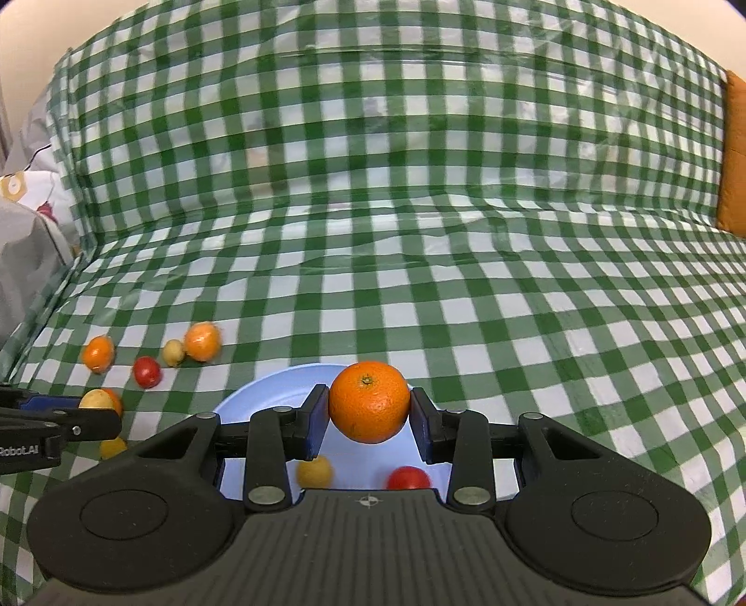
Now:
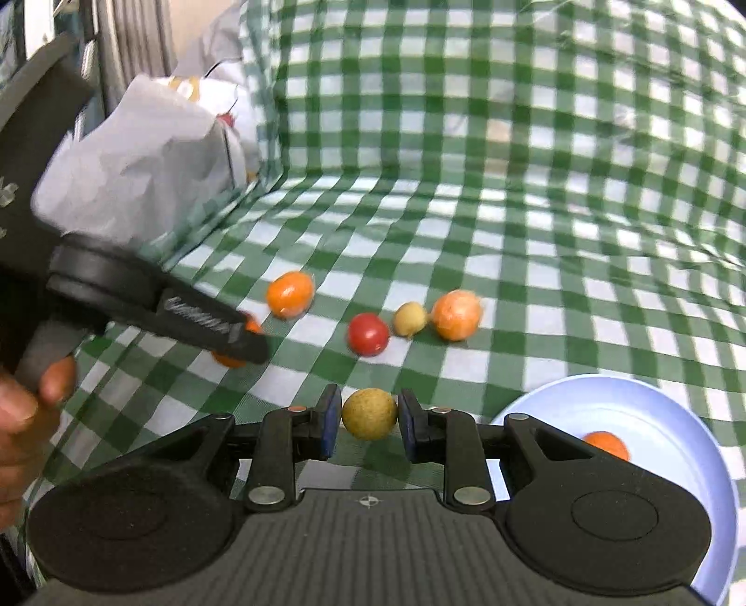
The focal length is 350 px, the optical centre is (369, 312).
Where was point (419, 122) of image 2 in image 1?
[192, 168]
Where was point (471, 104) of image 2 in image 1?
[229, 141]
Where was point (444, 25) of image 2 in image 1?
[199, 75]
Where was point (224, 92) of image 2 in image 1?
[43, 181]
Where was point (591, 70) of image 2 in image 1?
[335, 74]
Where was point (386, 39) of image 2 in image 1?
[154, 102]
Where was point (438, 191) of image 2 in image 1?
[215, 226]
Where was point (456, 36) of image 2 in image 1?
[209, 83]
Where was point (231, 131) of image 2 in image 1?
[50, 219]
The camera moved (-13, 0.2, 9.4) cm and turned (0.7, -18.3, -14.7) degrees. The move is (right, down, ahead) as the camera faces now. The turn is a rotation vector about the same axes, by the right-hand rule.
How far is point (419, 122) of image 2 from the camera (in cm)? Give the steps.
In image 1: (192, 168)
Lens distortion: too large to triangulate
Depth ≈ 44.4 cm
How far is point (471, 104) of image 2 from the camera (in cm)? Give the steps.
In image 1: (229, 141)
Lens distortion: too large to triangulate
Depth ≈ 40.7 cm
